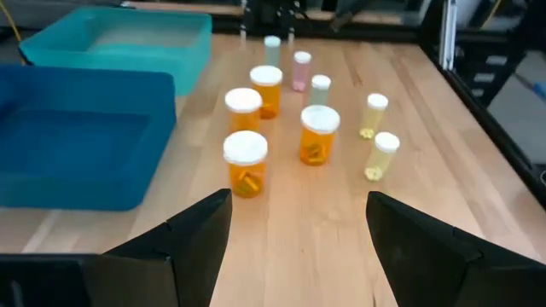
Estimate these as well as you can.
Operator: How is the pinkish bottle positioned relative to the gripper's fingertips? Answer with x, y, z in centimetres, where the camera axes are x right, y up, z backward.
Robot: 3.3, 17.9, -33.2
